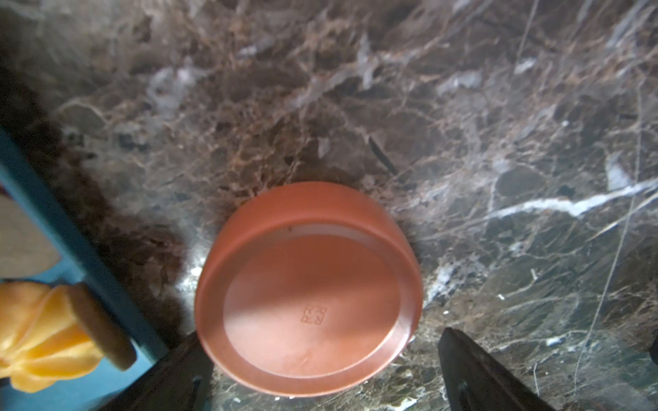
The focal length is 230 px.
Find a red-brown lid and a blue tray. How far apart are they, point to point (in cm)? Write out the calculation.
Red-brown lid: pixel (309, 301), depth ≈ 7.6 cm
Blue tray: pixel (76, 394), depth ≈ 10.1 cm
Offset across the image ≈ 11.4 cm
Depth offset = 10.1 − 7.6 = 2.5 cm
Distance = √(offset across the image² + depth offset²) = √(11.4² + 2.5²) = 11.7 cm
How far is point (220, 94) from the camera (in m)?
0.069
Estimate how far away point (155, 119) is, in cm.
6.9
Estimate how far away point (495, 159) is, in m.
0.087
